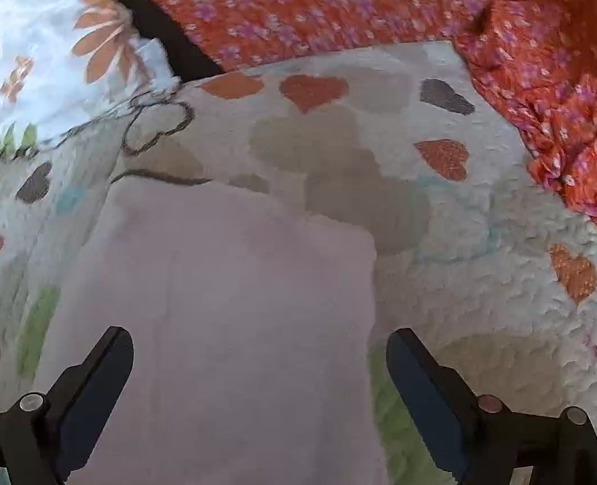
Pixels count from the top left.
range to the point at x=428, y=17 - 44.7 centimeters.
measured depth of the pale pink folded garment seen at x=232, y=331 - 19.0 centimeters.
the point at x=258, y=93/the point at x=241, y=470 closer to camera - The point at x=241, y=470.
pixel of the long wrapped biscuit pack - Not visible.
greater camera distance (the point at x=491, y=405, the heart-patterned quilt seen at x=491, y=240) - The heart-patterned quilt seen at x=491, y=240.
